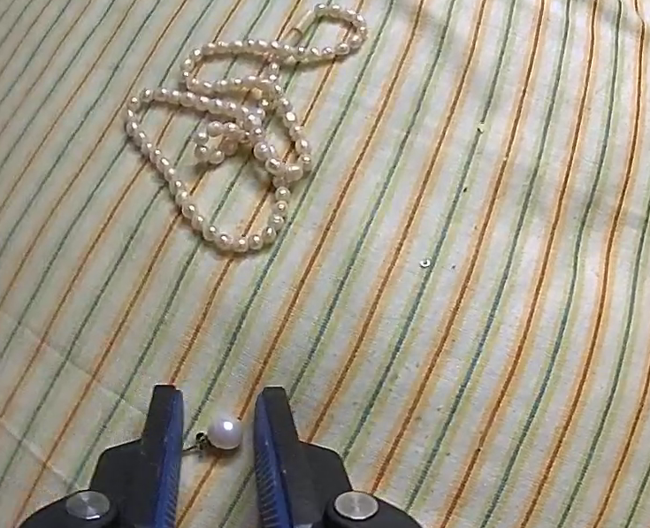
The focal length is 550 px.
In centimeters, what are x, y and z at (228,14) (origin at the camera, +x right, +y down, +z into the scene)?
(-2.8, -8.0, 16.0)

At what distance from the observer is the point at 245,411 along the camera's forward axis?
12.2 centimetres

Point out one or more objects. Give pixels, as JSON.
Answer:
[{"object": "pearl necklace", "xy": [249, 138]}]

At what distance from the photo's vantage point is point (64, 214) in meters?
0.14

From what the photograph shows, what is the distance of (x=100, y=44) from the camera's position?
6.35 inches

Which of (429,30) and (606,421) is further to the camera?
(429,30)

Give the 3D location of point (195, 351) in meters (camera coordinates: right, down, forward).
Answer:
(-0.031, 0.021, 0.127)

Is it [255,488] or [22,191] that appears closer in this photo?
[255,488]

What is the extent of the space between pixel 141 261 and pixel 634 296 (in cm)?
13.0

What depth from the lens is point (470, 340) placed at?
12.5 cm

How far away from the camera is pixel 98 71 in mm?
158

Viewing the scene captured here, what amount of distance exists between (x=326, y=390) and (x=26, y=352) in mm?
79

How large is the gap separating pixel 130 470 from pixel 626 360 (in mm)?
117

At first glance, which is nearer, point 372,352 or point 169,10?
point 372,352

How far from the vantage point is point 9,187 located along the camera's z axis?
14.4 cm

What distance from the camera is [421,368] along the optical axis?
124 mm

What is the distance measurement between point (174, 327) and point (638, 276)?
12.2 cm

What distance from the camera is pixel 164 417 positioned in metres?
0.10
